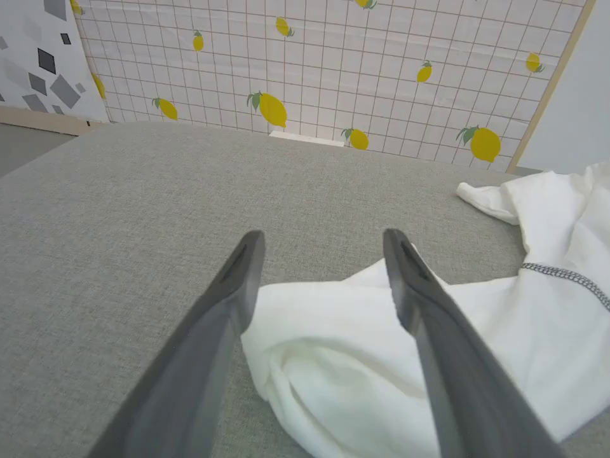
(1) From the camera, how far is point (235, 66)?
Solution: Point (235, 66) has a depth from the camera of 33.3 inches.
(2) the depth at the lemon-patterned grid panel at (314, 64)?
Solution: The lemon-patterned grid panel at (314, 64) is at a depth of 31.3 inches.
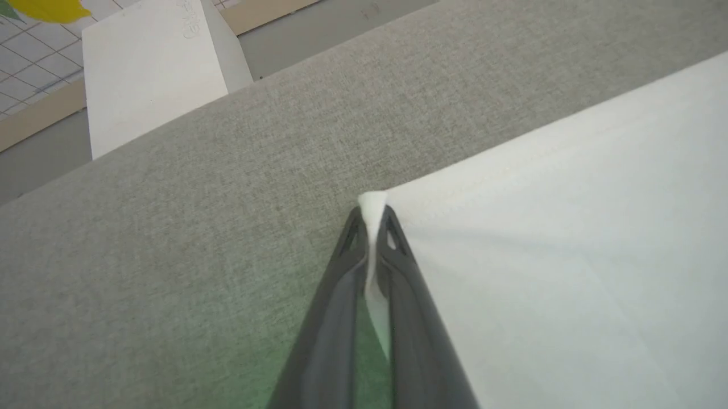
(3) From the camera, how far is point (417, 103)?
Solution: Point (417, 103) has a depth from the camera of 4.5 inches.
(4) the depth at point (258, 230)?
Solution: Point (258, 230) is at a depth of 4.1 inches.
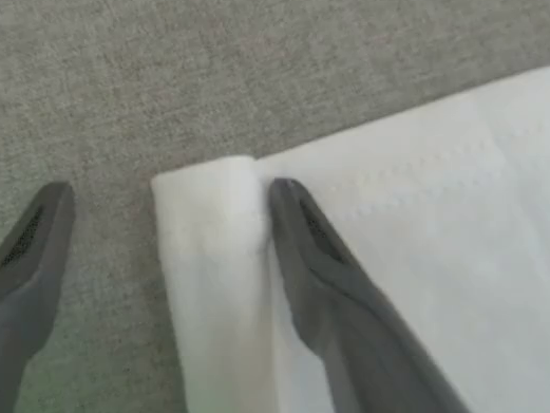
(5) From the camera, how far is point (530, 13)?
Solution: Point (530, 13) has a depth from the camera of 5.0 inches.
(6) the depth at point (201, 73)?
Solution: Point (201, 73) is at a depth of 4.6 inches.
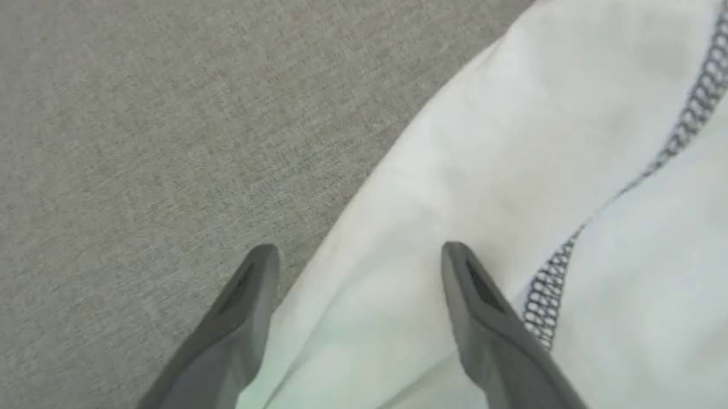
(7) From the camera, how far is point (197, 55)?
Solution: Point (197, 55) has a depth from the camera of 6.0 inches.
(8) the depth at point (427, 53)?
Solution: Point (427, 53) is at a depth of 5.3 inches.
